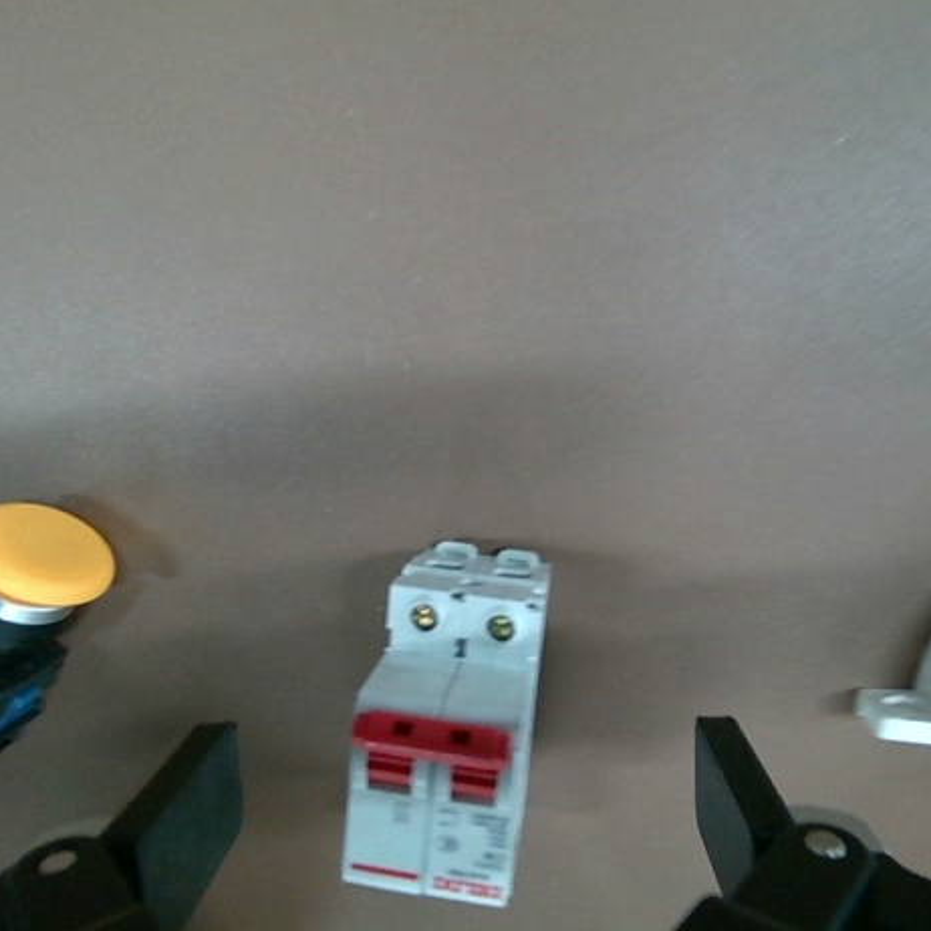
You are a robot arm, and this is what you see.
**In the direction the gripper is pointing, how far off is the circuit breaker at column 456, row 659? No need to be exact.**
roughly 18 mm

**how far sideways is the circuit breaker at column 456, row 659 from the tool tip
No need to be exact.**
3 mm to the left

**Vertically, in the gripper's view, how far is the circuit breaker at column 456, row 659 from the jaws' center line? No need to be exact.**
9 mm up

